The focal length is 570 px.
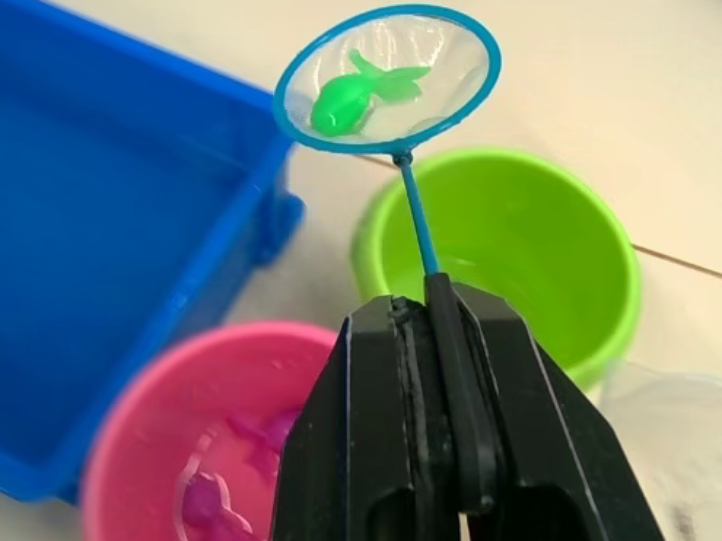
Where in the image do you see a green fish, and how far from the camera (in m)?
[349,96], 0.192 m

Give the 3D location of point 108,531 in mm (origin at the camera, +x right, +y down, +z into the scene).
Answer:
(-76, 78, 170)

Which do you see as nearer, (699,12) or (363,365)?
(363,365)

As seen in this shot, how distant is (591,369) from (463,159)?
0.335 ft

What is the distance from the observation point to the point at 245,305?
0.285 m

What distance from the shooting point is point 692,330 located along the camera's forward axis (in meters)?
0.310

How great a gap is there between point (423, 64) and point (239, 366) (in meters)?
0.123

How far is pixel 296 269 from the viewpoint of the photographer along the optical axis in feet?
0.976

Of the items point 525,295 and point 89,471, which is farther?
point 525,295

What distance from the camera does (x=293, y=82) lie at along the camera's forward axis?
0.202 m

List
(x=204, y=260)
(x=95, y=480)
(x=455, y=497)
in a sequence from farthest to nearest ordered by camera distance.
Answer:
1. (x=204, y=260)
2. (x=95, y=480)
3. (x=455, y=497)

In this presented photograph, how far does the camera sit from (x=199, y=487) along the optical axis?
22.7cm

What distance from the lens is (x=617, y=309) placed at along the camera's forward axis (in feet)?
0.746

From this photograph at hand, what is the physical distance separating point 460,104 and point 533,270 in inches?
4.77

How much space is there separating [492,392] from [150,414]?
15.3 cm

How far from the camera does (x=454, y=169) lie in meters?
0.251

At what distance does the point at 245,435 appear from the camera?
0.236 m

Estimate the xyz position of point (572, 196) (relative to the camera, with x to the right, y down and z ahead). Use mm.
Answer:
(93, -33, 249)
